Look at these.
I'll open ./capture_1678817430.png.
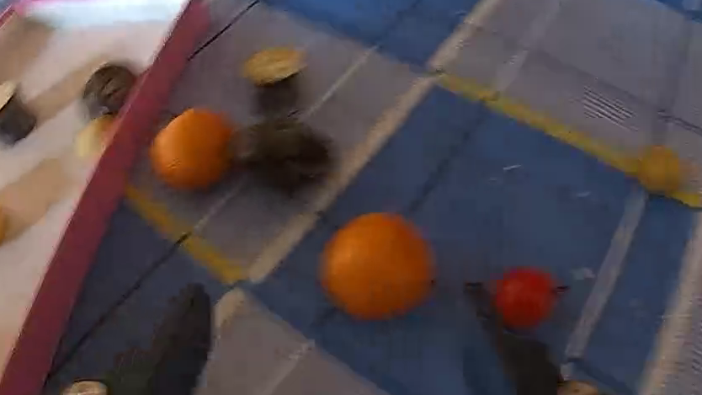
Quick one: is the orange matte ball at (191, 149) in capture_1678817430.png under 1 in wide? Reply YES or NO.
NO.

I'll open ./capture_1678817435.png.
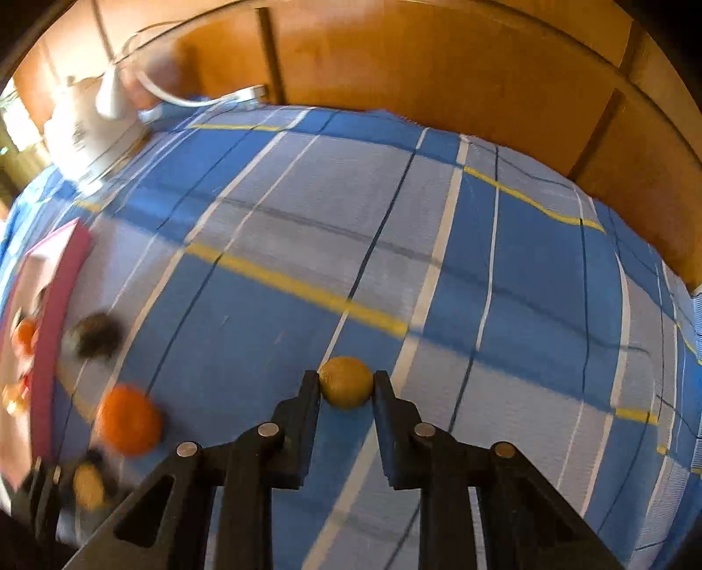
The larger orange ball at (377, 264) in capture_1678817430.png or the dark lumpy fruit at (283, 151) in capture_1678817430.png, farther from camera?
The dark lumpy fruit.

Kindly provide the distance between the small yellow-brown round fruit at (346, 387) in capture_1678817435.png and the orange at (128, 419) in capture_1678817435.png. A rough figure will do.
5 in.

